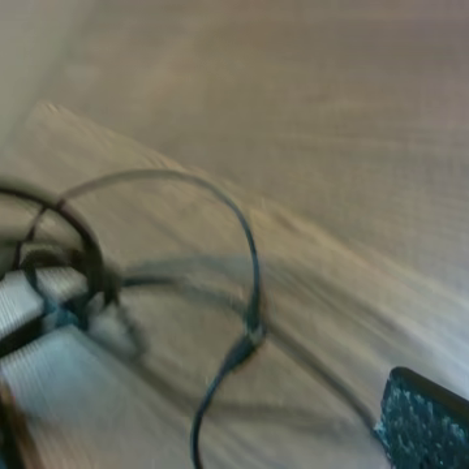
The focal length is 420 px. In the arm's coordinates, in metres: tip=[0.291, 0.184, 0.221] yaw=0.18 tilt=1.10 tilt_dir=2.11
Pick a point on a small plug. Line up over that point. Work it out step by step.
Small plug: pixel (250, 313)
Spot straight below the gripper: (394, 457)
Offset right in the picture ≈ -0.089 m
Offset up in the picture ≈ 0.113 m
Picture right, in the arm's axes = (cos(yaw), sin(yaw)) = (cos(0.18), sin(0.18)) = (0.984, 0.179)
Picture up, in the arm's axes = (-sin(yaw), cos(yaw)) = (-0.179, 0.984)
Move = offset right × picture right + offset up × picture up = -0.089 × (0.984, 0.179) + 0.113 × (-0.179, 0.984) = (-0.108, 0.095) m
Target = tip + move = (0.291, 0.184) + (-0.108, 0.095) = (0.183, 0.279) m
Distance to move = √((-0.108)² + 0.095²) = 0.144 m
Lined up before moving (within 0.02 m)? 0.144 ≥ 0.02, so no
